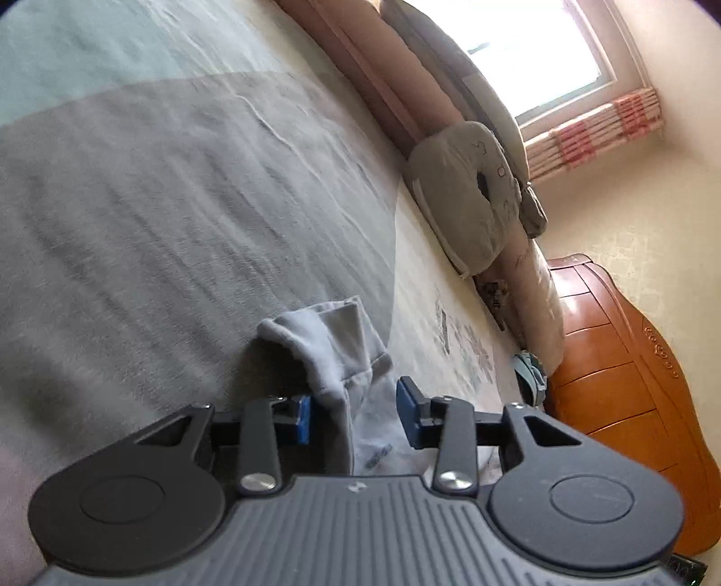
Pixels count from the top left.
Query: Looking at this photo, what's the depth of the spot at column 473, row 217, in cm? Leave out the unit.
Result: 62.4
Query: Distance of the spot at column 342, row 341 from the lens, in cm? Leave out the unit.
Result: 16.1
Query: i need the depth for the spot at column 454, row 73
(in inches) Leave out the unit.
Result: 27.4
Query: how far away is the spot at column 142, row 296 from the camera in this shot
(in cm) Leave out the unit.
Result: 10.1
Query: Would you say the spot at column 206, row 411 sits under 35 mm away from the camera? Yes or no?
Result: no
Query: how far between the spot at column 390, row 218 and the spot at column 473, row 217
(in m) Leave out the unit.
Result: 0.307
